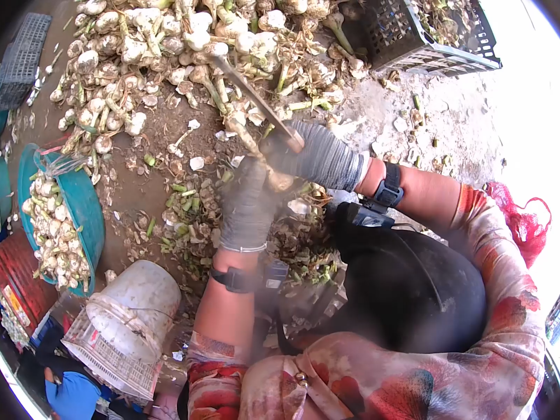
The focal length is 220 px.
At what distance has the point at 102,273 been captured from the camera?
0.60 meters

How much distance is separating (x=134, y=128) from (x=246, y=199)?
385 mm

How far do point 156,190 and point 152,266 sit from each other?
253mm

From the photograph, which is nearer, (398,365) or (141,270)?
(398,365)

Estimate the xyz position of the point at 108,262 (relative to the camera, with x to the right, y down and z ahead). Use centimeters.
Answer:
(-64.4, 19.3, 60.1)

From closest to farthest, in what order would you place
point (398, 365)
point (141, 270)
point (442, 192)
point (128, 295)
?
point (398, 365)
point (442, 192)
point (128, 295)
point (141, 270)

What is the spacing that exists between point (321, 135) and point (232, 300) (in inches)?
10.04

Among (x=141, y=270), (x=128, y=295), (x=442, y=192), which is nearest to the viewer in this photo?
(x=442, y=192)

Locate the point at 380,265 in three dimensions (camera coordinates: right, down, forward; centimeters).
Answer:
(10.8, 5.9, 20.8)

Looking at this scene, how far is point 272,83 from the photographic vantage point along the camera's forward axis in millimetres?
420

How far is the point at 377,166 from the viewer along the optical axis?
0.25m

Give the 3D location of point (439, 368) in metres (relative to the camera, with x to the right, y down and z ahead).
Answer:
(0.123, 0.120, 0.095)

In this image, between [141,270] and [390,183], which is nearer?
[390,183]

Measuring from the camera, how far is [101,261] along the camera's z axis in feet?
1.94

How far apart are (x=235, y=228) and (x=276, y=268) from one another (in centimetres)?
7.8

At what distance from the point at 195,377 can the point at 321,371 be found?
0.19 metres

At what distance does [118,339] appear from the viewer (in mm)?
456

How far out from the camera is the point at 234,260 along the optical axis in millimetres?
283

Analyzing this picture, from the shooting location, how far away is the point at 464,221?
20.5 cm

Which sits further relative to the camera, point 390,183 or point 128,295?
point 128,295

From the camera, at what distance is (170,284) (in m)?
0.59

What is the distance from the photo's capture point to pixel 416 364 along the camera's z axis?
0.11 meters

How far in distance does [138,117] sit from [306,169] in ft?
1.42
